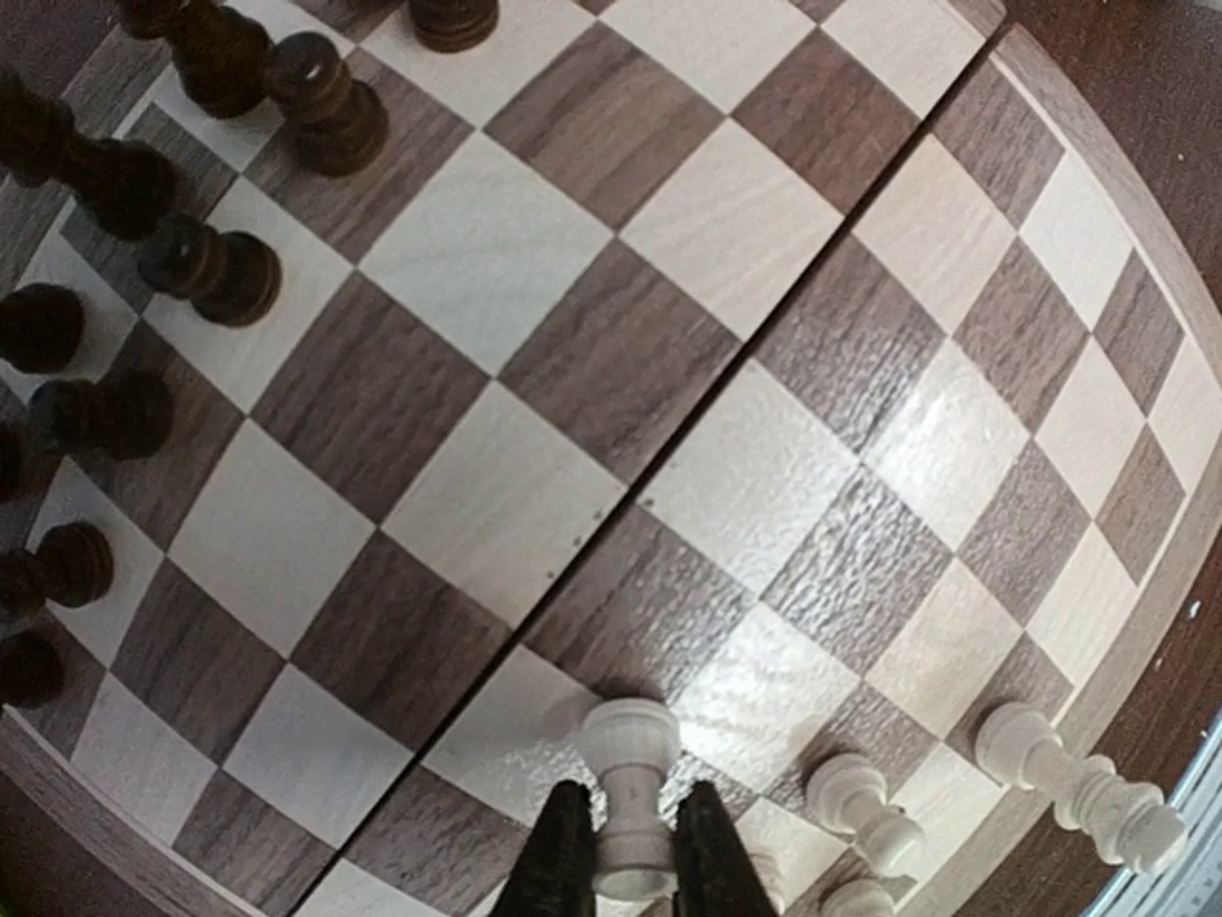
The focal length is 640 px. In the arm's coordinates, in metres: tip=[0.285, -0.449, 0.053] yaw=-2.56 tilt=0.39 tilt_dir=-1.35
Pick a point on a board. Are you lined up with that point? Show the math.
Board: pixel (629, 363)
Where the gripper would land: (634, 810)
Error right in the image ≈ 0.001 m
Error up in the image ≈ 0.070 m
Image right, in the arm's axes = (cos(yaw), sin(yaw)) = (cos(-2.56), sin(-2.56)) = (-0.836, -0.549)
Image up, in the arm's axes = (-sin(yaw), cos(yaw)) = (0.549, -0.836)
Move = error right × image right + error up × image up = 0.001 × (-0.836, -0.549) + 0.070 × (0.549, -0.836) = (0.038, -0.059) m
Goal = tip + move = (0.285, -0.449) + (0.038, -0.059) = (0.323, -0.508) m
Distance to move = √(0.038² + (-0.059)²) = 0.070 m
Lined up (within 0.02 m)? 0.070 ≥ 0.02, so no
